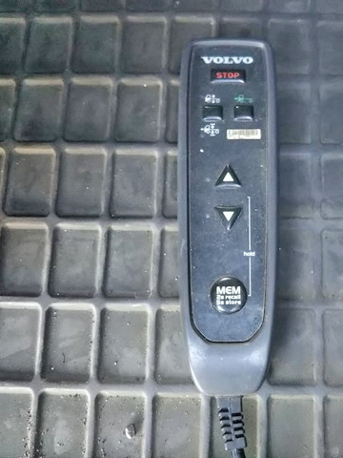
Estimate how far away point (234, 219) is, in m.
0.278
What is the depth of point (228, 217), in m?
0.278
